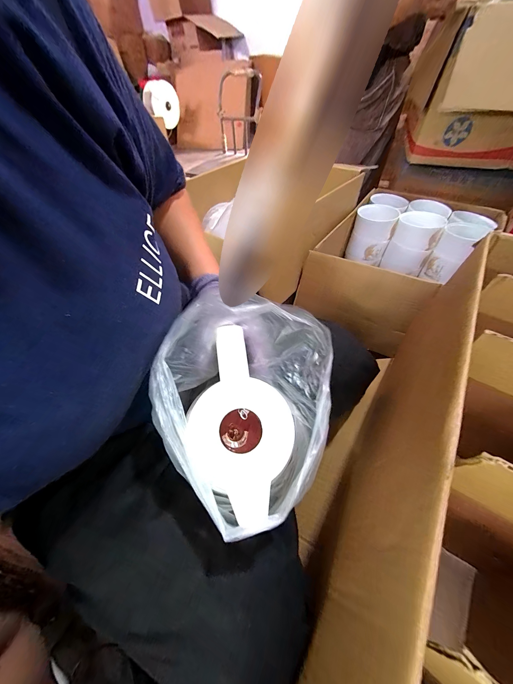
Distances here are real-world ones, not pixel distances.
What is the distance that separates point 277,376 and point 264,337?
44mm

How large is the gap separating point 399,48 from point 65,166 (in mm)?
1413

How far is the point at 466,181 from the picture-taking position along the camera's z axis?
3.065 feet

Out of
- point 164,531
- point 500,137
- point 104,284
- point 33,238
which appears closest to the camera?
point 33,238

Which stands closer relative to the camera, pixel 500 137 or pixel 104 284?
pixel 104 284

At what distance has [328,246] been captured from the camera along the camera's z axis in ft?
2.75

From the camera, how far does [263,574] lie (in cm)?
20.5

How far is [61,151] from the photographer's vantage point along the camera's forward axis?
15.3 centimetres

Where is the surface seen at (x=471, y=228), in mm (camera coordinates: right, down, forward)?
(708, -374, 797)

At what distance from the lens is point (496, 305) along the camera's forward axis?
299 mm

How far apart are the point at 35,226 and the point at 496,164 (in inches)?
52.23

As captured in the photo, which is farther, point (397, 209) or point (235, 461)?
point (397, 209)

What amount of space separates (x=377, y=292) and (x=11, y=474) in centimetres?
71.8

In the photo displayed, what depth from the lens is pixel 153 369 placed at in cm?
22.1

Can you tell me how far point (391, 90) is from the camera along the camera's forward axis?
1005 mm

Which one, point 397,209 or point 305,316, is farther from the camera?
point 397,209

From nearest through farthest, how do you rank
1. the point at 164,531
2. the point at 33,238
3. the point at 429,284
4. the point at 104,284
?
1. the point at 33,238
2. the point at 104,284
3. the point at 164,531
4. the point at 429,284

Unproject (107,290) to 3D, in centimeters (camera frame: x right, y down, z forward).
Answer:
(-11.1, -3.8, 17.8)

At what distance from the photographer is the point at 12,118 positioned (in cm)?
13.2

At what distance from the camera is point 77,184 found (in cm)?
16.2

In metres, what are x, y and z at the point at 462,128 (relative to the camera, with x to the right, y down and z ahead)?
(0.686, -0.711, 0.802)

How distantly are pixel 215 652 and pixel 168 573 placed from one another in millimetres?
59

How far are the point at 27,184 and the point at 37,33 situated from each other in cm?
7.9
